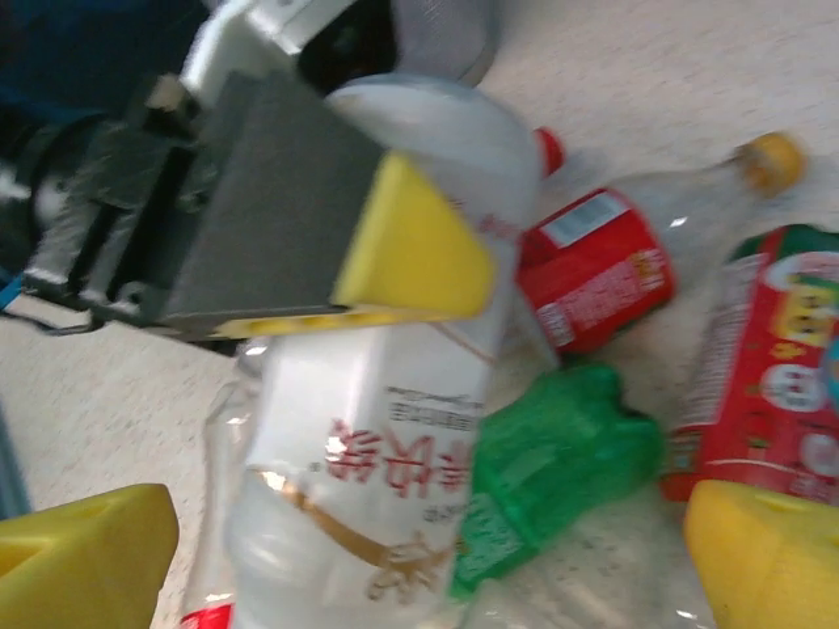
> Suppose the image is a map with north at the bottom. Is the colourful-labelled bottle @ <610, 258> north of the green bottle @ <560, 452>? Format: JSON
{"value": "no"}
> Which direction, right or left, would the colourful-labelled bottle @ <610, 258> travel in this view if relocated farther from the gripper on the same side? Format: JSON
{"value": "right"}
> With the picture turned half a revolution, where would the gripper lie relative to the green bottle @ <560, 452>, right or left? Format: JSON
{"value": "right"}
